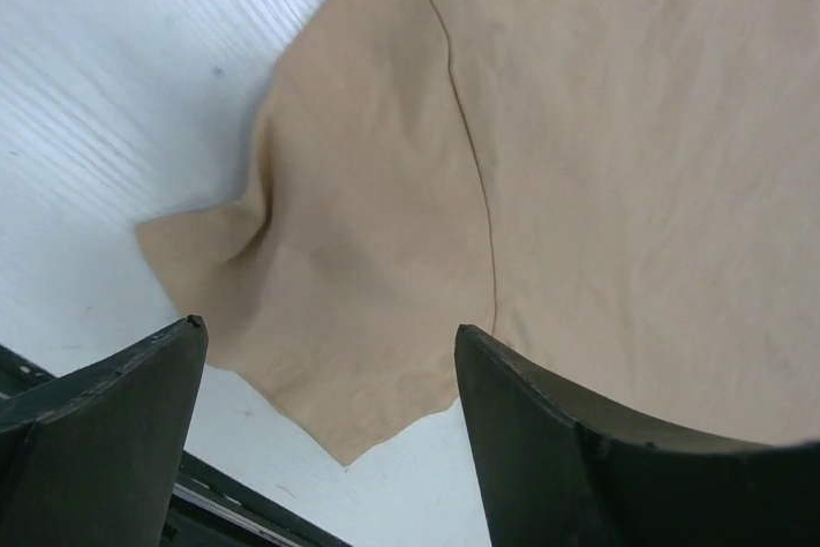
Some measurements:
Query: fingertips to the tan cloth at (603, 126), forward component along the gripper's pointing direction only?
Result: 0.132 metres.
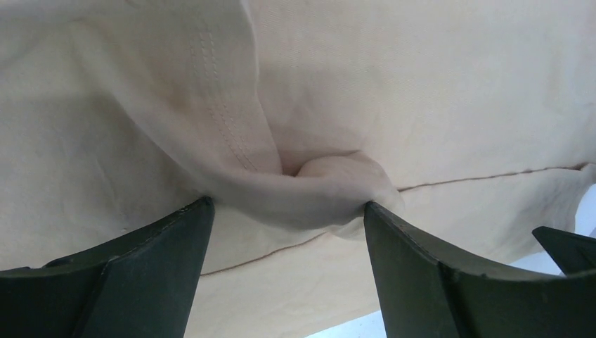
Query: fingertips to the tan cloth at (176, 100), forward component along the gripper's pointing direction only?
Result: 0.018 metres.
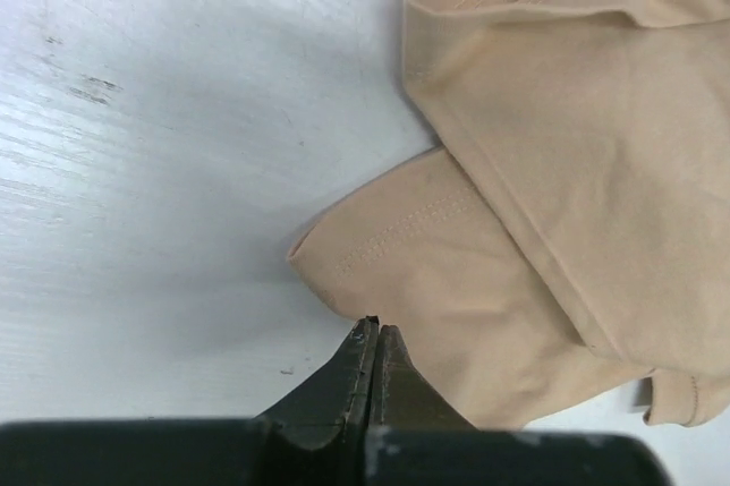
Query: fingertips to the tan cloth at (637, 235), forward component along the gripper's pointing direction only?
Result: 0.040 metres.
